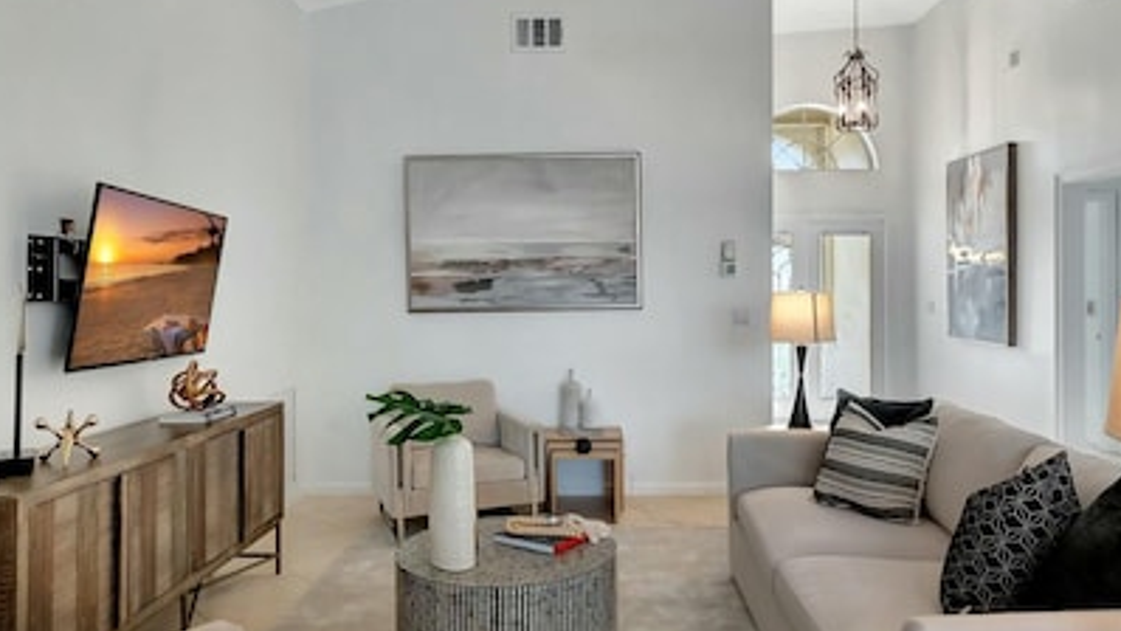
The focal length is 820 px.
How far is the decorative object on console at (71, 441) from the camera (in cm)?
241.5
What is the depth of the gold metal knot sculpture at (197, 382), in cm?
339.1
